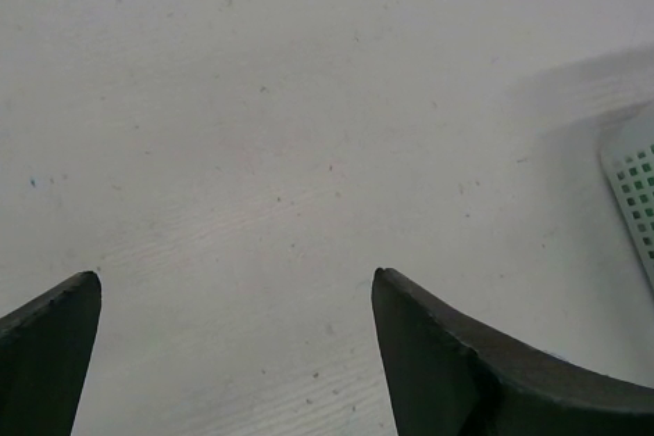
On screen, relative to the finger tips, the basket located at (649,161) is higher.
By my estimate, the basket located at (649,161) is 15.0 inches from the camera.
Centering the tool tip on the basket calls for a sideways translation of 11.1 inches right.
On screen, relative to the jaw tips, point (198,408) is lower.
